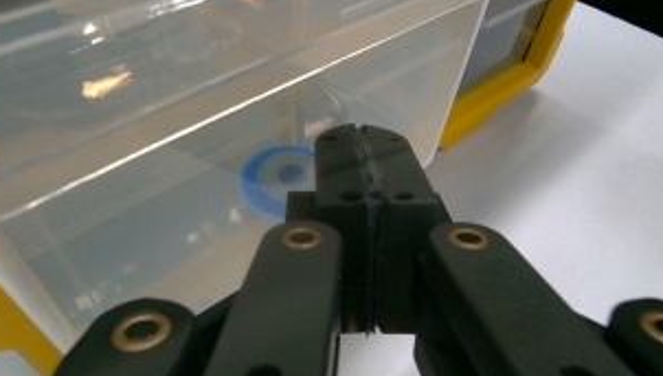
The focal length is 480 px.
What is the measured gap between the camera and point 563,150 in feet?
1.151

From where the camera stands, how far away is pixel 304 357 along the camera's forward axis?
5.8cm

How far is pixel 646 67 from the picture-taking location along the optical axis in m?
0.439

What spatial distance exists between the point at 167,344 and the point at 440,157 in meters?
0.294

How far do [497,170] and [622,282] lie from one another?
0.103 meters

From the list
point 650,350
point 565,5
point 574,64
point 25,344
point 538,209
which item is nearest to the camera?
point 650,350

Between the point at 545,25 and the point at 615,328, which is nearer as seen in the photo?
the point at 615,328

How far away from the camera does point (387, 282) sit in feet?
0.315

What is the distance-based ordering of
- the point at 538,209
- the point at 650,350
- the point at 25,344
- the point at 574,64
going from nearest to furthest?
the point at 650,350 → the point at 25,344 → the point at 538,209 → the point at 574,64

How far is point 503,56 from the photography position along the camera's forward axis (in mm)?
353

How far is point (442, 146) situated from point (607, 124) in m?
0.150

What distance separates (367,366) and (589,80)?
0.334 meters

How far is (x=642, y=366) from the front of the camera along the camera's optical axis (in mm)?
59

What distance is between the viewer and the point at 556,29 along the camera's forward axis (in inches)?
14.01

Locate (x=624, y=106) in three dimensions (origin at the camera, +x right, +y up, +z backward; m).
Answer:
(0.241, 0.067, -0.394)

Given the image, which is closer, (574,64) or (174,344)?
(174,344)

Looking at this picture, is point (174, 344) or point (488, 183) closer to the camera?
point (174, 344)

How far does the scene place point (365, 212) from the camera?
3.67 inches

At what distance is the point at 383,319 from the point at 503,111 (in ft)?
1.047

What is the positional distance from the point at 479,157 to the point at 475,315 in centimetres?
28.9

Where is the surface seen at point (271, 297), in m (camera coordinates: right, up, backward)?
(-0.009, -0.016, -0.069)

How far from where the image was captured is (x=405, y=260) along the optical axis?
9.5cm

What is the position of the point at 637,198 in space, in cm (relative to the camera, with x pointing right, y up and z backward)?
(20.7, -0.8, -32.2)
